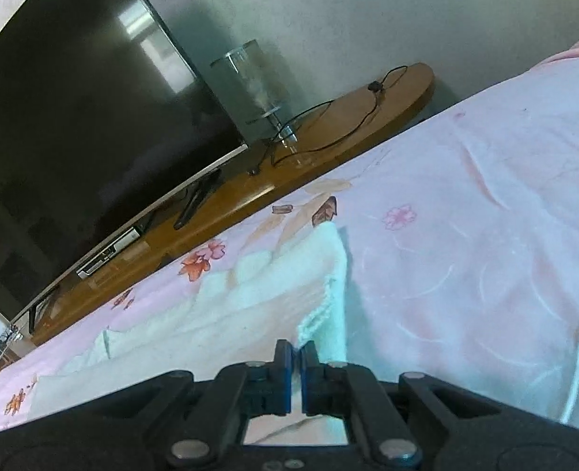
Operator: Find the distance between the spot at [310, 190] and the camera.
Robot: Roughly 37.0 cm
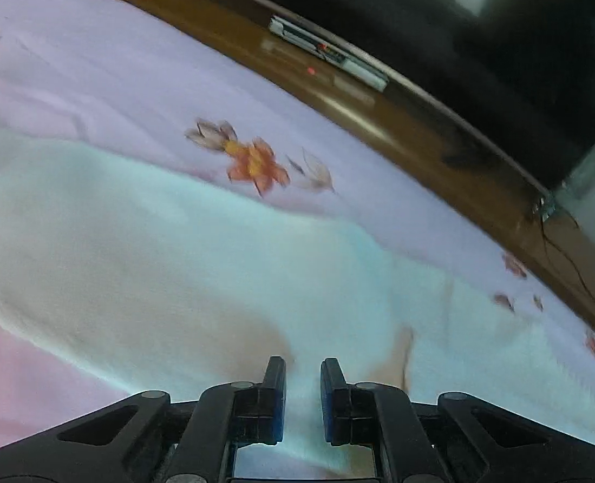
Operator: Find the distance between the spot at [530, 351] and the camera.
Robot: Roughly 25.6 cm
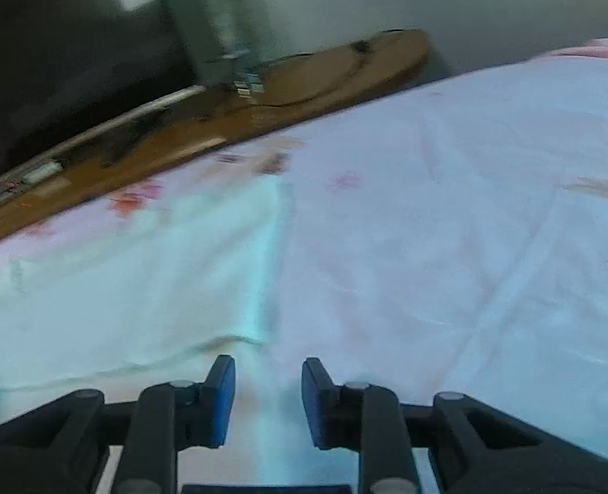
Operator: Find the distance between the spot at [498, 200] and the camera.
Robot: Roughly 26.0 cm
